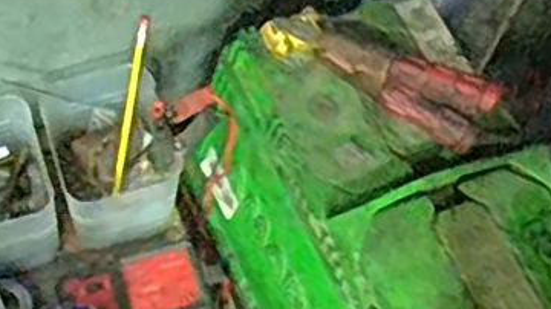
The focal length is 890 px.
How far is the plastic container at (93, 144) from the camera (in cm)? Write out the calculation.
Edges: (95, 69), (142, 238)
Actual size across the view ≈ 13.3 cm
Apparent size = √((142 − 95)² + (238 − 69)²) = 175 px
Distance = focal length × actual size / apparent size = 890 × 13.3 / 175 = 67.6 cm
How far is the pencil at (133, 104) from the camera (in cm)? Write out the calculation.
Edges: (146, 15), (115, 194)
Actual size across the view ≈ 13.8 cm
Apparent size = √((146 − 115)² + (194 − 15)²) = 182 px
Distance = focal length × actual size / apparent size = 890 × 13.8 / 182 = 67.5 cm
